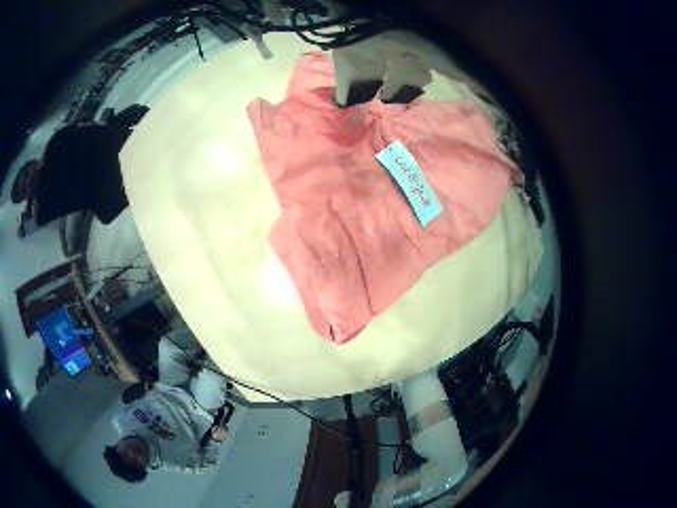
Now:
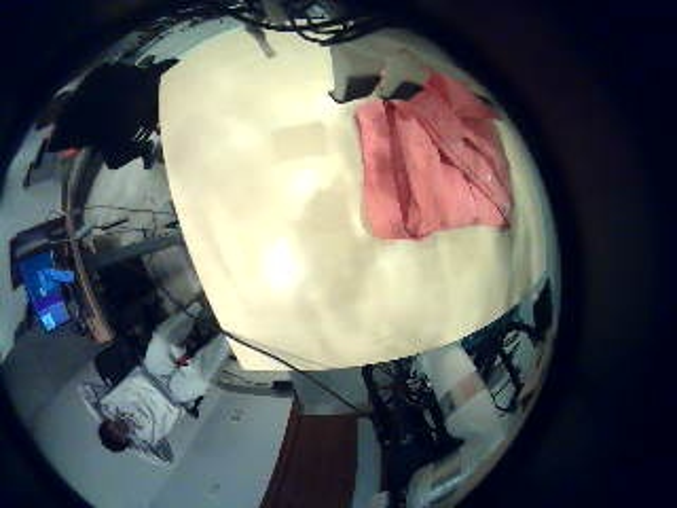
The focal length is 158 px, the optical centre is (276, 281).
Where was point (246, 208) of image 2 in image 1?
[221, 304]
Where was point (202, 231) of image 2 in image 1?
[195, 317]
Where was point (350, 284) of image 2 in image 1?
[308, 350]
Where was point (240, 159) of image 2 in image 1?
[205, 267]
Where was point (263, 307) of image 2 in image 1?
[251, 365]
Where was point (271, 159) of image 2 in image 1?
[228, 268]
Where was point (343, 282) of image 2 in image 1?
[303, 349]
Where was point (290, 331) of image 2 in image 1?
[275, 378]
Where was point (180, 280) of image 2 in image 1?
hidden
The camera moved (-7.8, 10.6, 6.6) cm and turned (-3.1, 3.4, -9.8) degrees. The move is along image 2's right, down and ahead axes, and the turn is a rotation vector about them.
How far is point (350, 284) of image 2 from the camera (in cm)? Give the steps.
In image 1: (308, 350)
Lens distortion: small
Without the rotation = (308, 350) rotated by (3.1, -3.4, 9.8) degrees = (287, 343)
Disparity in x = 287 − 350 = -63 px
Pixels from centre = 287 − 276 = 11 px
Depth = (focal length × move right − pixels from centre × move ahead) / disparity = (158 × (-7.8) − 11 × 6.6) / (-63) = (-1232.4 − 72.6) / (-63) = -1305 / (-63) = 20.7 cm
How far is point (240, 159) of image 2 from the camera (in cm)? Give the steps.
In image 1: (205, 267)
Lens distortion: too large to triangulate
Depth by eye ≈ 17.7 cm
